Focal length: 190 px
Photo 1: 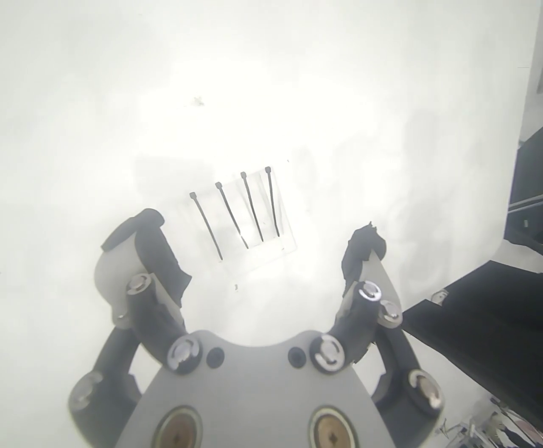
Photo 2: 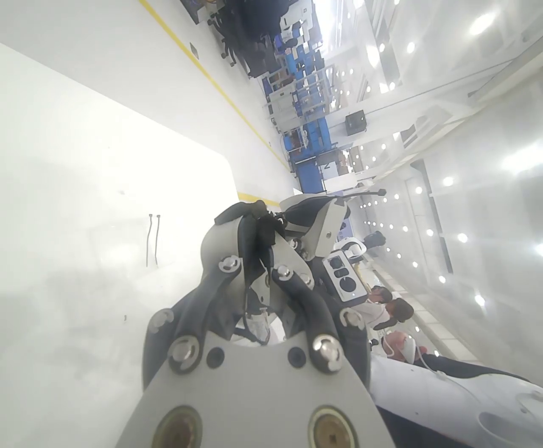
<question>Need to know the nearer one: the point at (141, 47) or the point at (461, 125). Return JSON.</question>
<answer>{"estimate": "point at (141, 47)"}</answer>
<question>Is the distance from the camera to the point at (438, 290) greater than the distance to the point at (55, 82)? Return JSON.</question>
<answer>{"estimate": true}</answer>
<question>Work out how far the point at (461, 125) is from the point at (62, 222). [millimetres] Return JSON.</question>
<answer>{"estimate_mm": 6664}</answer>
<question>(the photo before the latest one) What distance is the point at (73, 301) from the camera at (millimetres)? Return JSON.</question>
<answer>{"estimate_mm": 194}</answer>
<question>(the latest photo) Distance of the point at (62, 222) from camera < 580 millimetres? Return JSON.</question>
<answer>{"estimate": true}</answer>
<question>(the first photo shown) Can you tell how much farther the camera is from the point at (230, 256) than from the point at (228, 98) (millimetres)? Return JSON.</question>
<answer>{"estimate_mm": 44}</answer>
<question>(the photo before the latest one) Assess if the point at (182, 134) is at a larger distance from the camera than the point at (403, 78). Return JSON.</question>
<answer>{"estimate": false}</answer>
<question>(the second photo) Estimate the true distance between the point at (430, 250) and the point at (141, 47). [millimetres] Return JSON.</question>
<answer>{"estimate_mm": 7538}</answer>
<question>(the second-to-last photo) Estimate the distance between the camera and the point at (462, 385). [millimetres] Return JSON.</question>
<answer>{"estimate_mm": 2180}</answer>
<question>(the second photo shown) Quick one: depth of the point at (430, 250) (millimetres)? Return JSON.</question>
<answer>{"estimate_mm": 5601}</answer>
